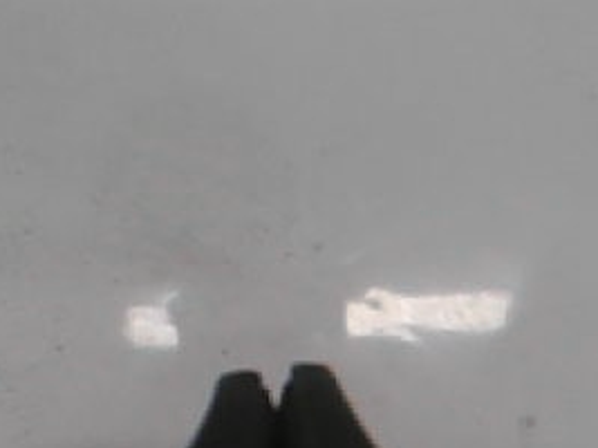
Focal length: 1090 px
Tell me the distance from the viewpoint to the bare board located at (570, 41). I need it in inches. 5.8 in.
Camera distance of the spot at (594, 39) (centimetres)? 14.7 cm.
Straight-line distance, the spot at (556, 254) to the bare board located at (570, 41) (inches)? 1.1 in.
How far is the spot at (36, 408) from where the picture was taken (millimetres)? 145 mm.
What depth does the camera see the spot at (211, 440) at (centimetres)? 9.7 cm.
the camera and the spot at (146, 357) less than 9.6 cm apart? No.
